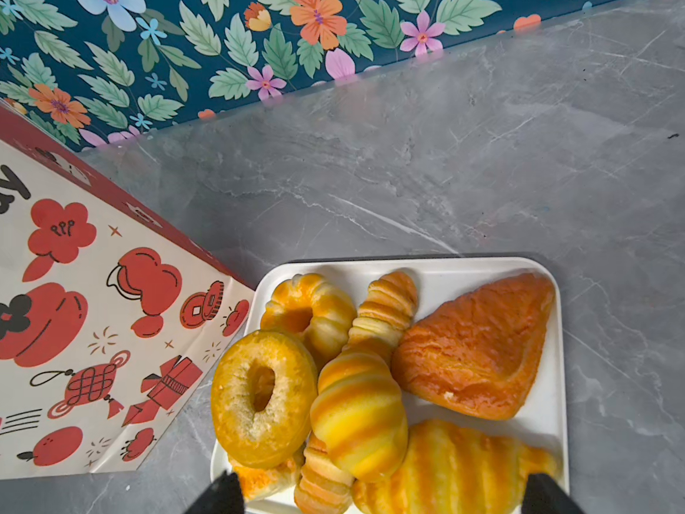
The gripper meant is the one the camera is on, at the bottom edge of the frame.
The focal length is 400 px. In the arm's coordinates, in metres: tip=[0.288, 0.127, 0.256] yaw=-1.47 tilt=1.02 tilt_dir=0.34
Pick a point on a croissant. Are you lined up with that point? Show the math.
Croissant: at (456, 487)
Going straight down, the gripper lands at: (489, 499)
Error right in the image ≈ -0.019 m
Error up in the image ≈ 0.007 m
Image right, in the arm's axes = (cos(yaw), sin(yaw)) = (cos(-1.47), sin(-1.47)) = (0.101, -0.995)
Image up, in the arm's axes = (-sin(yaw), cos(yaw)) = (0.995, 0.101)
Move = error right × image right + error up × image up = -0.019 × (0.101, -0.995) + 0.007 × (0.995, 0.101) = (0.005, 0.020) m
Goal = tip + move = (0.288, 0.127) + (0.005, 0.020) = (0.293, 0.147) m
Distance to move = √(0.005² + 0.020²) = 0.021 m
Lined up (within 0.02 m)? 0.021 ≥ 0.02, so no
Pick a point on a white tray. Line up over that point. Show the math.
White tray: at (448, 278)
Going straight down, the gripper lands at: (489, 499)
Error right in the image ≈ -0.017 m
Error up in the image ≈ 0.174 m
Image right, in the arm's axes = (cos(yaw), sin(yaw)) = (cos(-1.47), sin(-1.47)) = (0.101, -0.995)
Image up, in the arm's axes = (-sin(yaw), cos(yaw)) = (0.995, 0.101)
Move = error right × image right + error up × image up = -0.017 × (0.101, -0.995) + 0.174 × (0.995, 0.101) = (0.171, 0.034) m
Goal = tip + move = (0.288, 0.127) + (0.171, 0.034) = (0.459, 0.161) m
Distance to move = √(0.171² + 0.034²) = 0.174 m
Lined up to begin with (within 0.02 m)? 0.174 ≥ 0.02, so no
